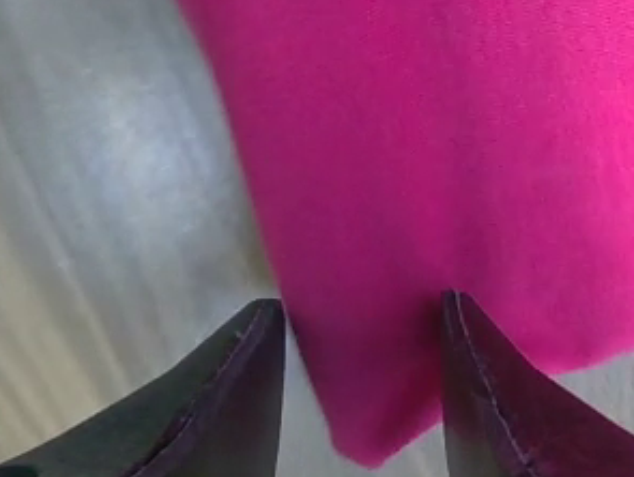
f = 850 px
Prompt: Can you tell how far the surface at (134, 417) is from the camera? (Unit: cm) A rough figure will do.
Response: 9 cm

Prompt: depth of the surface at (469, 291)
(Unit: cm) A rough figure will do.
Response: 16 cm

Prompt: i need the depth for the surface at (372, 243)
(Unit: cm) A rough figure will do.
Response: 15 cm

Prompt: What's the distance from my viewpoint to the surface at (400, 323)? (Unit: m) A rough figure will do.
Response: 0.16 m

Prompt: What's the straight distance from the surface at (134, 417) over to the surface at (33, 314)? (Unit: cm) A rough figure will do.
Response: 8 cm

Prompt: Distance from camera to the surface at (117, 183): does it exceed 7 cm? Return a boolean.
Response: true

